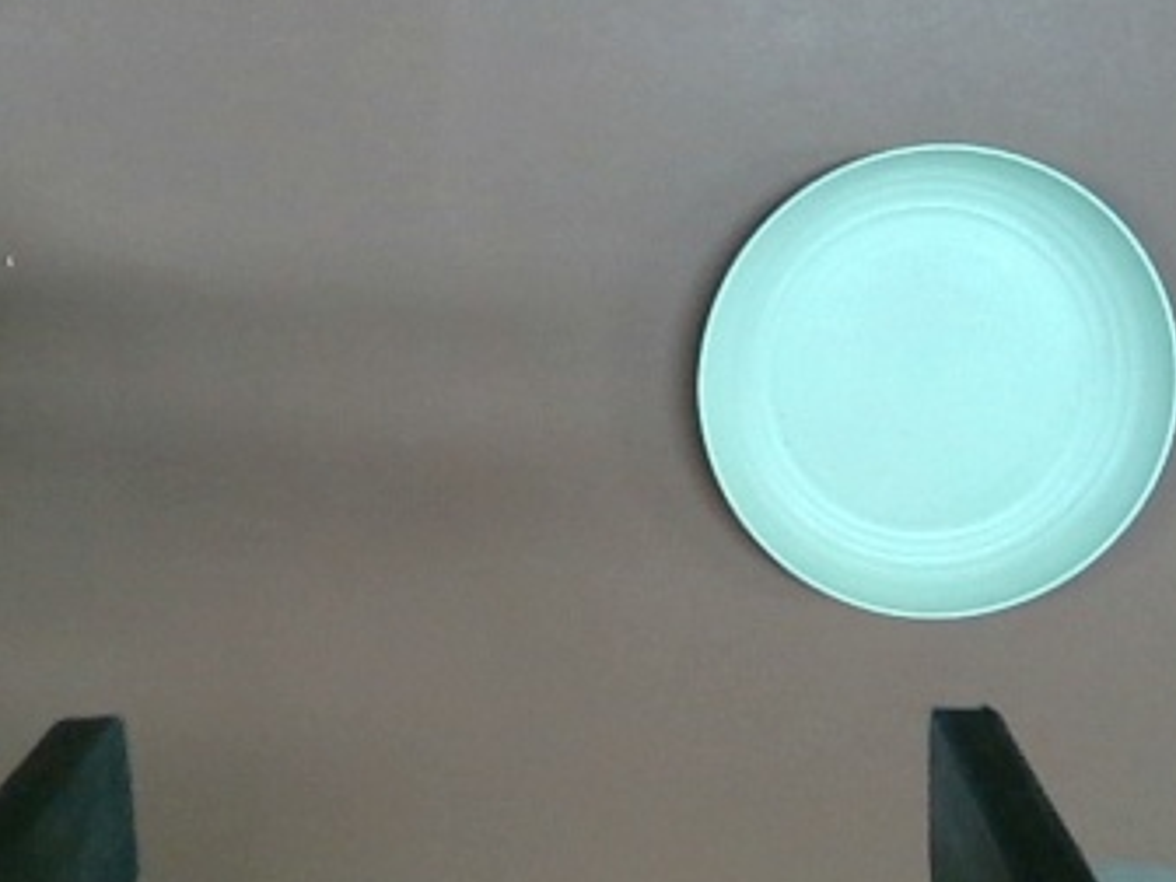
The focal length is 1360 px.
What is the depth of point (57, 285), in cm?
65.8
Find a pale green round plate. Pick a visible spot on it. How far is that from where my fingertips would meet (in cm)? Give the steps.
Where the fingertips would meet: pixel (531, 736), depth ≈ 16.4 cm
Pale green round plate: pixel (943, 344), depth ≈ 64.3 cm
Forward = object depth - fingertip depth = 64.3 - 16.4 = 47.9 cm
Right of the fingertips ≈ 16.4 cm
Down from the fingertips ≈ -1.2 cm
Distance = √(forward² + right² + down²) = √(47.9² + 16.4² + (-1.2)²) = 50.6 cm
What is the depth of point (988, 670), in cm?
66.6
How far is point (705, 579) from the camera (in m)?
0.67
